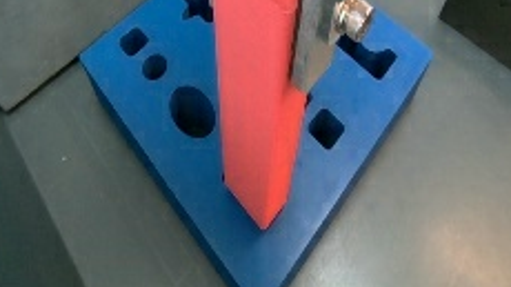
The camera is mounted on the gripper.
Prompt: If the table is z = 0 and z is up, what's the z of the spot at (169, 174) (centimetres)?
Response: 5

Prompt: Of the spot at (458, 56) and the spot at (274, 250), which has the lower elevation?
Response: spot at (458, 56)

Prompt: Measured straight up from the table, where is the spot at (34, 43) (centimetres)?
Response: 3

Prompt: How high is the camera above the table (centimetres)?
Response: 29

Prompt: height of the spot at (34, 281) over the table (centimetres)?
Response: 5

